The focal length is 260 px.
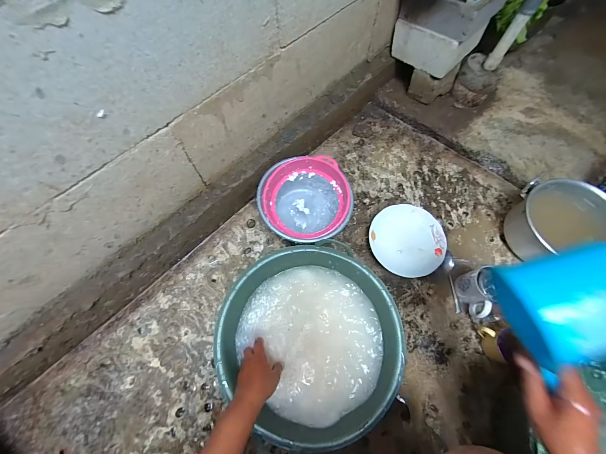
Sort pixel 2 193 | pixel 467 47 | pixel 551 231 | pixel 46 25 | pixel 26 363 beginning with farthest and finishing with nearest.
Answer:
pixel 467 47 > pixel 551 231 > pixel 26 363 > pixel 2 193 > pixel 46 25

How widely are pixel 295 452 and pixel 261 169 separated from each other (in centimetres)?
59.0

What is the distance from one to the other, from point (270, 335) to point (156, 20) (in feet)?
1.86

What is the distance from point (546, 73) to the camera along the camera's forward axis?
0.88 metres

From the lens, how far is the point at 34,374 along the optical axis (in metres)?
0.58

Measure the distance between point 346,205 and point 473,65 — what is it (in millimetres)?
586

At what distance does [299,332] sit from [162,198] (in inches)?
15.98

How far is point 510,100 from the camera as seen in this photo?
86.2 centimetres

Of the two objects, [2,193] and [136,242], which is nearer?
[2,193]

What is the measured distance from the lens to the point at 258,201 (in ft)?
2.07

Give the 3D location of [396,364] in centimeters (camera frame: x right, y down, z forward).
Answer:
(17.9, 26.3, 49.8)

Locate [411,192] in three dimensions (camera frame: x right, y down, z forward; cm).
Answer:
(31.9, -10.1, 77.0)

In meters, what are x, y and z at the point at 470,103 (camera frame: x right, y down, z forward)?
(0.529, -0.392, 0.824)

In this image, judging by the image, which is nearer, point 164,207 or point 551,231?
point 164,207

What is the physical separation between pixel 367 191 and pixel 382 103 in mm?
324

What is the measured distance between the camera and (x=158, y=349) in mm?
615

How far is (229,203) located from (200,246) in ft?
0.48

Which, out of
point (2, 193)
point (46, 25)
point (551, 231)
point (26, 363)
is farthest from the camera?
point (551, 231)

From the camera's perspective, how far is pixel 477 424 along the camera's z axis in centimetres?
54.8

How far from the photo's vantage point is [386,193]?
76.7 cm

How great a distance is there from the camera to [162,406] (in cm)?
57.3

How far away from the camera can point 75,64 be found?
309 mm
